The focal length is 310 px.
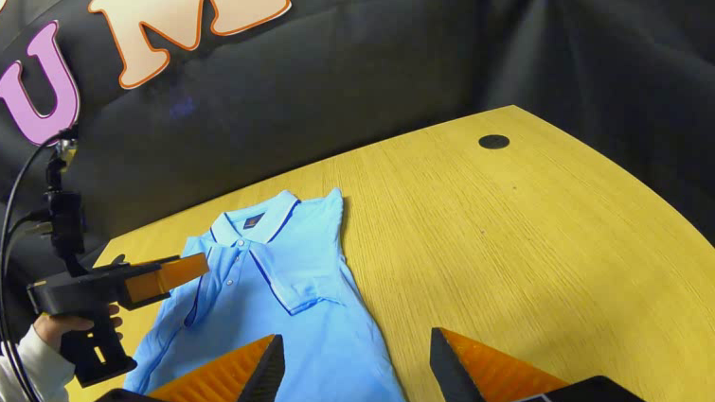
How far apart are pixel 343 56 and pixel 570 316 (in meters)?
0.559

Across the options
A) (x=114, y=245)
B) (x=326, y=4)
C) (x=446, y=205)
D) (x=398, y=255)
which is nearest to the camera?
(x=398, y=255)

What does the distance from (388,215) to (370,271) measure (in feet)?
0.348

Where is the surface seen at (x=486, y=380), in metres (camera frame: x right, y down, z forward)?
(0.049, 0.076, 0.088)

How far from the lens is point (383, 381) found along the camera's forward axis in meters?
0.211

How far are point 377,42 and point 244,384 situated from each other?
591 millimetres

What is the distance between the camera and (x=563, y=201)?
325 millimetres

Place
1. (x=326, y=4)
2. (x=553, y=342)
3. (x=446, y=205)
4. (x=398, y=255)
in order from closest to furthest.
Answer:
(x=553, y=342), (x=398, y=255), (x=446, y=205), (x=326, y=4)

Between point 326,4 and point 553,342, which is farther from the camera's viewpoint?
point 326,4

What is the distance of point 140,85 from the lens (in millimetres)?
430

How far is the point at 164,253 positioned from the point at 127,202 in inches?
8.71

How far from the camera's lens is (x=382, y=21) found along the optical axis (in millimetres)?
477

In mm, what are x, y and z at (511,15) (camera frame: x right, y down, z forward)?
(358, -490, 510)

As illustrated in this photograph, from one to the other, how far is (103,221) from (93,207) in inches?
2.00

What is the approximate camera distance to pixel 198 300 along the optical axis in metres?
0.342

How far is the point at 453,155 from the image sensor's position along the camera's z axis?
49.1 cm

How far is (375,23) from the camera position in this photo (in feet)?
1.568

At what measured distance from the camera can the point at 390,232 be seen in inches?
14.78

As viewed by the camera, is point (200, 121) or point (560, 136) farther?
point (200, 121)

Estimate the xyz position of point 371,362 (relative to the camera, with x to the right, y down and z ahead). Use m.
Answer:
(0.013, 0.158, 0.229)

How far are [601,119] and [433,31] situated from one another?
619mm

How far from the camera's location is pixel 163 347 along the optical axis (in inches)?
11.20

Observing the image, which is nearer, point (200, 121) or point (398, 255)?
point (398, 255)
